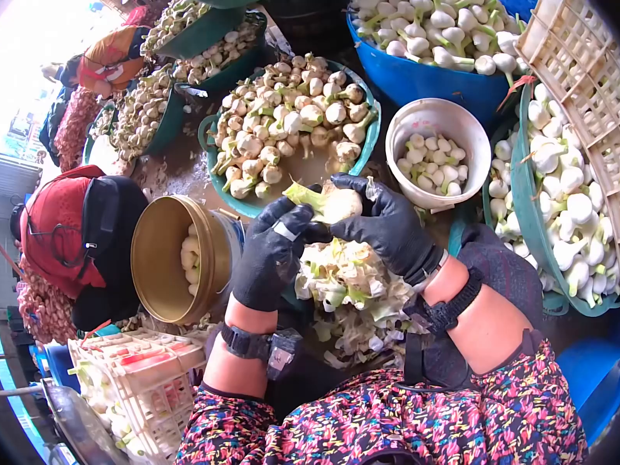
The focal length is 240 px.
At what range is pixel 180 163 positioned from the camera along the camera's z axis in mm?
963

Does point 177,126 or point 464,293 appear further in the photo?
point 177,126

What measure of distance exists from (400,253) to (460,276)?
0.237 ft

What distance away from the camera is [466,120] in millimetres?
438

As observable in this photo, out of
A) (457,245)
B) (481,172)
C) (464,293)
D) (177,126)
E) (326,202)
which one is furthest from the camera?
(177,126)

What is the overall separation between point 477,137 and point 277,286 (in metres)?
0.572

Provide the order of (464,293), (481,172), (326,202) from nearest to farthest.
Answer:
(464,293)
(326,202)
(481,172)

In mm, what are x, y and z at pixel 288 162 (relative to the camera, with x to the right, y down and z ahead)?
(-61, -203, 670)

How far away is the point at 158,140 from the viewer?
1.026m

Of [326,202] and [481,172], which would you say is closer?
[326,202]

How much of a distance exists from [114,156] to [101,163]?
79 mm

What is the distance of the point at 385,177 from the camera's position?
0.724 meters

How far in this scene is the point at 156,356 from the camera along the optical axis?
0.389 m

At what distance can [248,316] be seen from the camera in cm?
26.4

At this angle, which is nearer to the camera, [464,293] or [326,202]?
[464,293]

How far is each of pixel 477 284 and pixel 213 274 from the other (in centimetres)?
45.6

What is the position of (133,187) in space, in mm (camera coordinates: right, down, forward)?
(-627, -161, 667)

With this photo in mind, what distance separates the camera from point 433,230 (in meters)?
0.659

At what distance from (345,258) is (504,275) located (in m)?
0.366

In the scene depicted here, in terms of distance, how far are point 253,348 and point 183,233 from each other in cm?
51.3

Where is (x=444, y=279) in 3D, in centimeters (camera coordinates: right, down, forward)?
(13.6, 4.7, 21.2)

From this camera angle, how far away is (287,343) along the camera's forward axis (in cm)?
25.5

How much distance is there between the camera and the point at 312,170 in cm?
65.6
